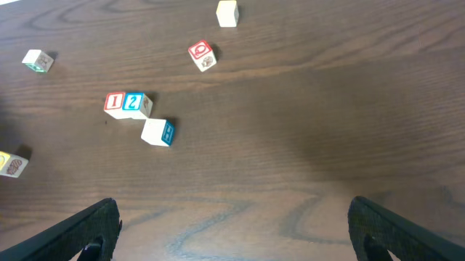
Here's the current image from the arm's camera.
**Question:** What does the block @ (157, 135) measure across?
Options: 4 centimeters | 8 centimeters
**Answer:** 4 centimeters

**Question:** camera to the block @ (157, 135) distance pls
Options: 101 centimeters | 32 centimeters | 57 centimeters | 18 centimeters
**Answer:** 32 centimeters

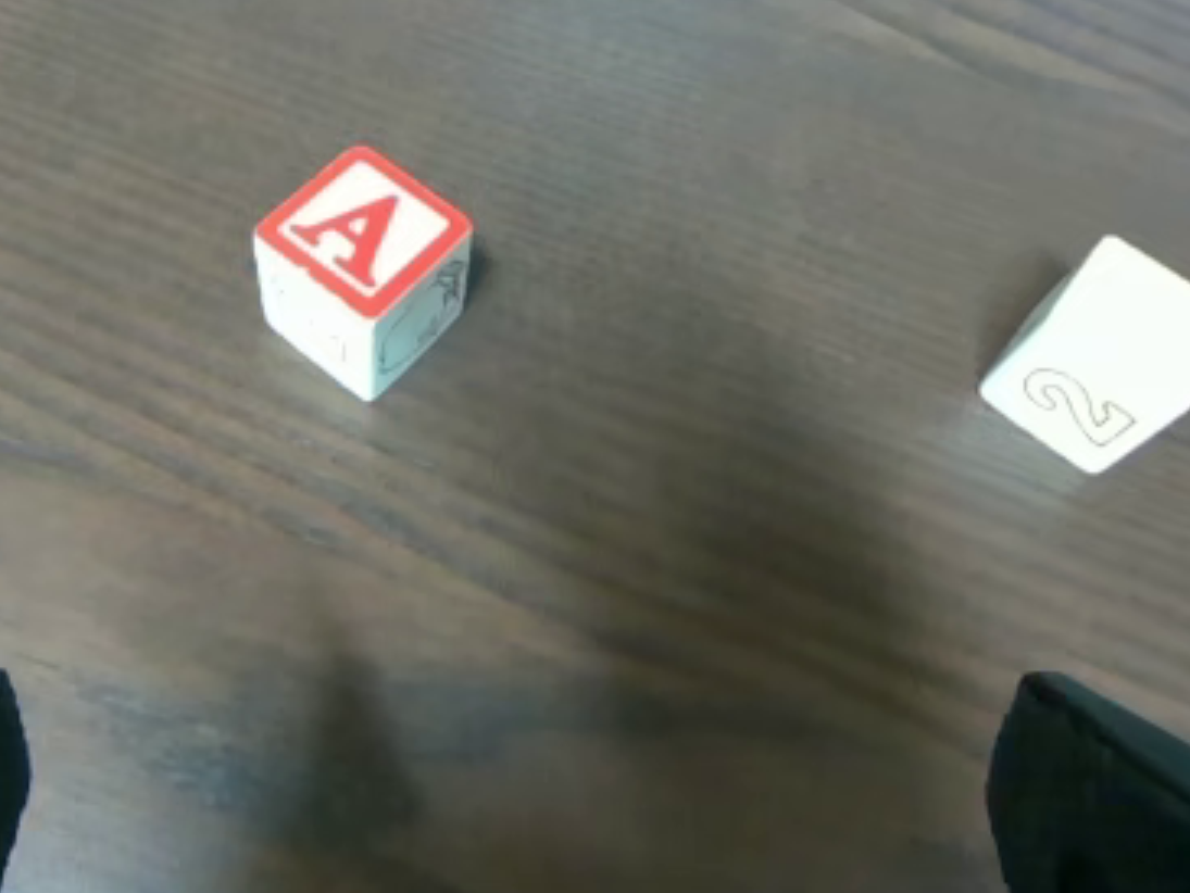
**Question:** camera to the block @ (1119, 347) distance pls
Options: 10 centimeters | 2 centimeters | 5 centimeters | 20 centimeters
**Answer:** 20 centimeters

